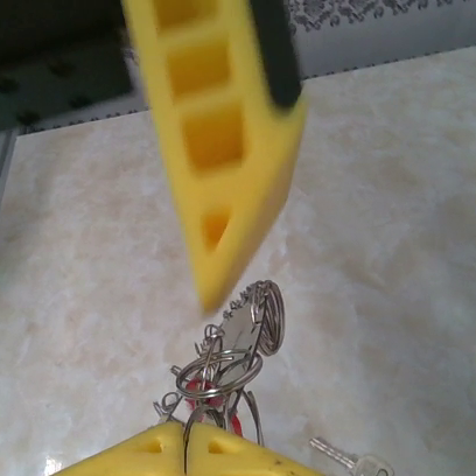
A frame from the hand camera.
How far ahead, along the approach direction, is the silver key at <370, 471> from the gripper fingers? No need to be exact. 0.14 m.
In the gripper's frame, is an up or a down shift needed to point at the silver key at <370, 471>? Down.
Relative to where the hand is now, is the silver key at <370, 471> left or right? Right.
